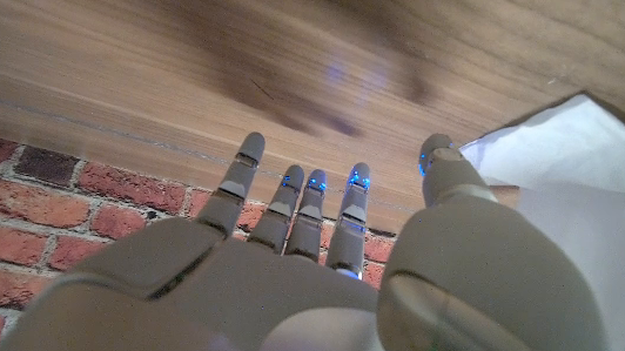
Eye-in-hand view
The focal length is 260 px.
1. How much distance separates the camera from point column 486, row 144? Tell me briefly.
Around 6.9 inches.
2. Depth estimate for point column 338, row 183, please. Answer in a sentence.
I'd say 13.4 inches.
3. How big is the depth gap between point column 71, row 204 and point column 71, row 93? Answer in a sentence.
Point column 71, row 204 sits 10.9 inches further back.
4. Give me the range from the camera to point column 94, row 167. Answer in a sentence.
I'd say 21.4 inches.
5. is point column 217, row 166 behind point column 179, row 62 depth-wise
yes
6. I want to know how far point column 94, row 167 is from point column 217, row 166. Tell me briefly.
Straight line: 13.3 inches.
